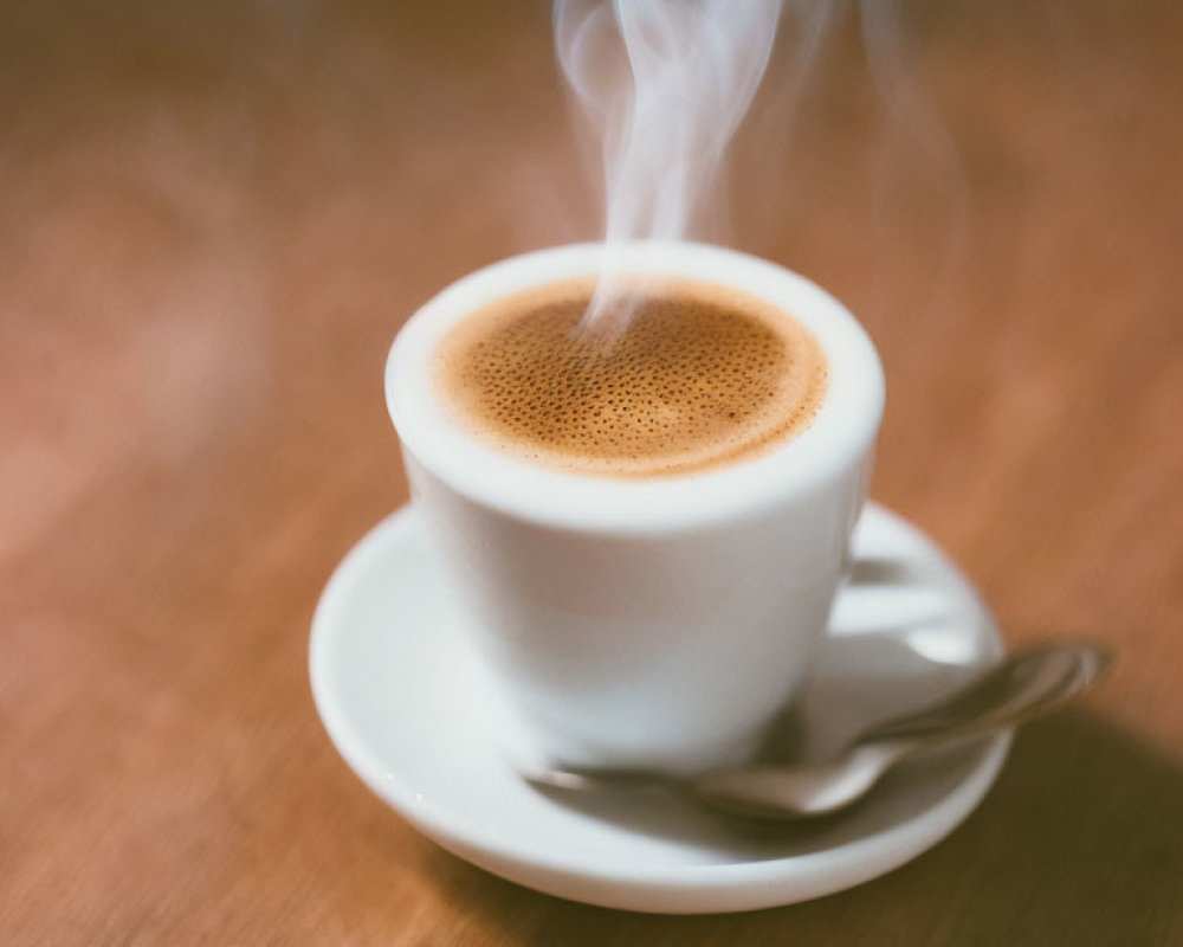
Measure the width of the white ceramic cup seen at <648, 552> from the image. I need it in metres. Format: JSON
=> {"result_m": 0.082}
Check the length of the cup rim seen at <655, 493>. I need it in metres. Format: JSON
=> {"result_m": 0.075}
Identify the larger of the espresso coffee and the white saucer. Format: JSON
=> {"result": "white saucer"}
